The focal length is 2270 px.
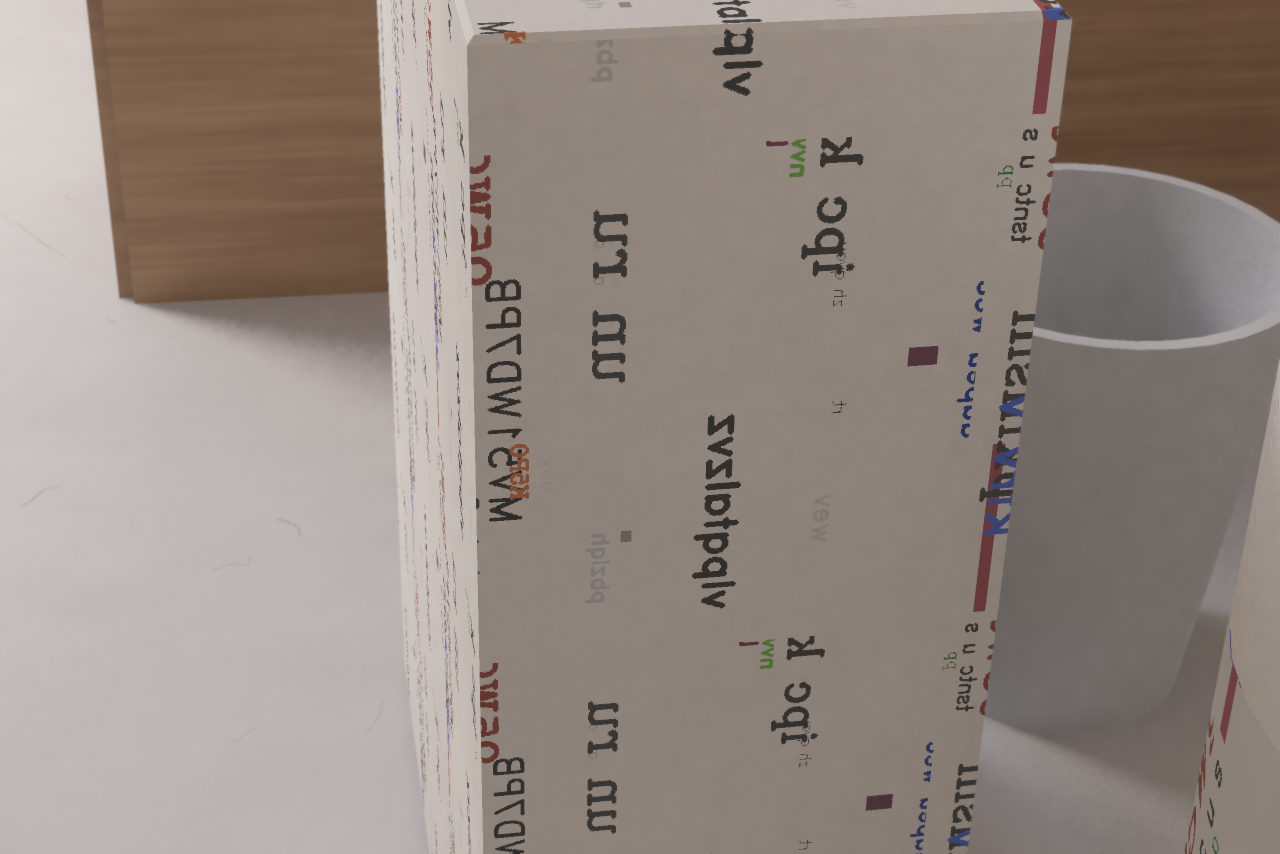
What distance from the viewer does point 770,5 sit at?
233 mm

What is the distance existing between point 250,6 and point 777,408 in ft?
1.100

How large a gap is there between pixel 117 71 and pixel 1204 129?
28.4 cm

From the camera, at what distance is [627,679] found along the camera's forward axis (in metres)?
0.268

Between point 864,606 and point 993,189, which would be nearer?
point 993,189

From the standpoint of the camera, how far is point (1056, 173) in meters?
0.451

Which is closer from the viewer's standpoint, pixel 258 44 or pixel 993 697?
pixel 993 697

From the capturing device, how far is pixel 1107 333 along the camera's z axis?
463mm

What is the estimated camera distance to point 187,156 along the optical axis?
57.0 cm

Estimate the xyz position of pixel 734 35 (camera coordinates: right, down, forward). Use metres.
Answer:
(0.009, -0.039, 0.228)

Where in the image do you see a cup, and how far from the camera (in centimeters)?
(1130,439), 40.0 centimeters

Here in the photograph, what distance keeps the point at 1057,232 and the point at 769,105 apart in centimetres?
23.4

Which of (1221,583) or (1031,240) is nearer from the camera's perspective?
(1031,240)

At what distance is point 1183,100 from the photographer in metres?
0.602

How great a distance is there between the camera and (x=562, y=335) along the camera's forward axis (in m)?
0.243

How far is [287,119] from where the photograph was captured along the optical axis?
0.569m

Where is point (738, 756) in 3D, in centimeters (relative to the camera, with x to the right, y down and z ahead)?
(1.2, 4.0, 27.7)

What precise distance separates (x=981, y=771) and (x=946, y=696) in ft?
0.536
